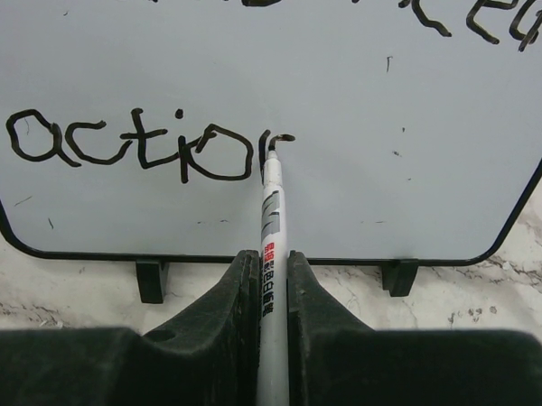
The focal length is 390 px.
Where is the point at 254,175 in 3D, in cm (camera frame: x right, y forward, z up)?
(-0.9, 20.9, 1.5)

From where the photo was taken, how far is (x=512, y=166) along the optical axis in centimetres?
21.1

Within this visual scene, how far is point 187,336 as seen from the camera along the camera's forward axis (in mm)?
72

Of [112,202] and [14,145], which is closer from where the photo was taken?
[14,145]

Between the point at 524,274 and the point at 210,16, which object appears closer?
the point at 210,16

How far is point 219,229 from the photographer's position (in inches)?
9.00

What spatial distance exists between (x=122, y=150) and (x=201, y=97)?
49mm

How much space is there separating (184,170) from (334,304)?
0.134 metres

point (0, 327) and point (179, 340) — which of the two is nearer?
point (179, 340)

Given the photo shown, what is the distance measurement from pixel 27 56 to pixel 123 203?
80mm

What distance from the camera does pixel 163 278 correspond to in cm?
23.7

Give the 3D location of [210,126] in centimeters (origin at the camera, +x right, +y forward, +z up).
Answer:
(-2.9, 19.1, 3.7)

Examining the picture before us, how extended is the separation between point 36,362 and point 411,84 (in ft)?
0.609

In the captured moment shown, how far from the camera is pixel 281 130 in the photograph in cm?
19.4

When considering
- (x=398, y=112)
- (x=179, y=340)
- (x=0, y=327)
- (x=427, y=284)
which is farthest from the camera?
(x=427, y=284)

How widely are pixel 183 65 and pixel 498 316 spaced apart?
27.3 cm

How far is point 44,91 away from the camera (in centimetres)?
17.7

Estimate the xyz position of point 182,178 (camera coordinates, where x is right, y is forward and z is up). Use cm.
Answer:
(-4.6, 20.7, 1.3)

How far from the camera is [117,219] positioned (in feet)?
0.722

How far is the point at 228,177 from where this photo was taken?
209mm

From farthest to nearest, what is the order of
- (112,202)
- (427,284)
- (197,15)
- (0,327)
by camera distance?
(427,284)
(0,327)
(112,202)
(197,15)

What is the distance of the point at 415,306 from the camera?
0.893 feet

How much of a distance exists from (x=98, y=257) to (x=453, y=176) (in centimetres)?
21.0
